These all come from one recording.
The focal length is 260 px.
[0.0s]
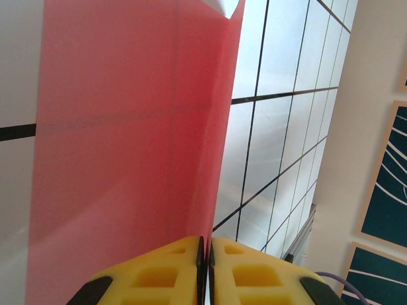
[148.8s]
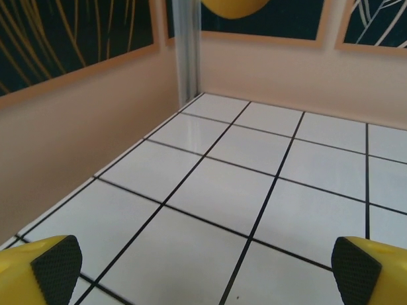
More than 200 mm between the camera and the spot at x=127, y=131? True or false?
True.

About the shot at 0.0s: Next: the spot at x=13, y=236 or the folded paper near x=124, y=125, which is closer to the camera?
spot at x=13, y=236

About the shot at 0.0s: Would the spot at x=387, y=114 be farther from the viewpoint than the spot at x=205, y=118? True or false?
True.

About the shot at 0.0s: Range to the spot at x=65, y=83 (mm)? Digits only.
87

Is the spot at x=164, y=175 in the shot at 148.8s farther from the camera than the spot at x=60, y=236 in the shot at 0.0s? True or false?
True.

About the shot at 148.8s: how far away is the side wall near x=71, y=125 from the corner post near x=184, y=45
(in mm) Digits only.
276

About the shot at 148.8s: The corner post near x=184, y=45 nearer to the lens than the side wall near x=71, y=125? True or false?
False.

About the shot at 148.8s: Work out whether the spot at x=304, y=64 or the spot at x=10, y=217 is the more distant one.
spot at x=304, y=64

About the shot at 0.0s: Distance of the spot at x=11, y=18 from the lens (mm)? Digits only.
71

